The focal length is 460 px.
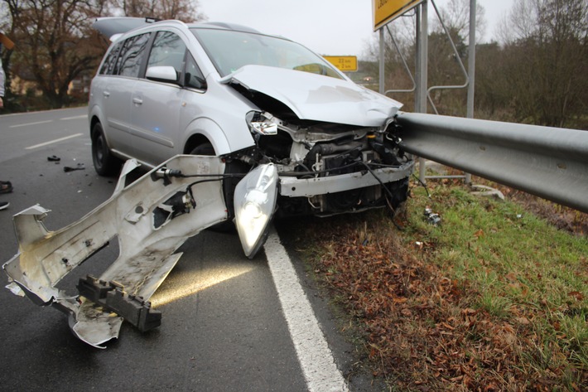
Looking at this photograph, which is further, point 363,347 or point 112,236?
point 112,236

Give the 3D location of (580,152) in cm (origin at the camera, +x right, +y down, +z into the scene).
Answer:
(141, -22, 227)

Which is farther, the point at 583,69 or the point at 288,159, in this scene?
the point at 583,69

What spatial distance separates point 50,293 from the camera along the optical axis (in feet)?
8.47

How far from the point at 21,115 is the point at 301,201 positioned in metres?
20.5

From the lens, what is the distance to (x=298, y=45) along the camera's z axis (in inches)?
223

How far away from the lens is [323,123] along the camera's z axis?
378 centimetres

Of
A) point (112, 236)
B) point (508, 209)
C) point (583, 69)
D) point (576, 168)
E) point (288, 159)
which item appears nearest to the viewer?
point (576, 168)

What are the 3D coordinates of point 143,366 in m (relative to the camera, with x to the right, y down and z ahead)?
(-0.80, 0.91, 2.46)

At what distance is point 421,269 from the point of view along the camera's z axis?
3402 millimetres

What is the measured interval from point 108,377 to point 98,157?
5.31 metres

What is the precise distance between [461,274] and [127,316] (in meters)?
2.28

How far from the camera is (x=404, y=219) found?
4.57 metres

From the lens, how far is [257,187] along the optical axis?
3201 mm

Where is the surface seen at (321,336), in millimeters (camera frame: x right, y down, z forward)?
(162, 818, 2697)

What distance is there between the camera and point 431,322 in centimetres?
272

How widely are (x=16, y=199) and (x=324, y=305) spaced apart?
15.2ft

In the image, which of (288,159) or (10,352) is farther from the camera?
(288,159)

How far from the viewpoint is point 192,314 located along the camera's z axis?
9.80 feet

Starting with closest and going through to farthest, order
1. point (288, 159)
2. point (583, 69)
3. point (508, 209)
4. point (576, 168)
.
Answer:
point (576, 168) < point (288, 159) < point (508, 209) < point (583, 69)

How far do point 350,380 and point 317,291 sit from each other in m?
1.00

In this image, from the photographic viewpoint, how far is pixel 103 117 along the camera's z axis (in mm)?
6430

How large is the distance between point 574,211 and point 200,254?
5448 millimetres
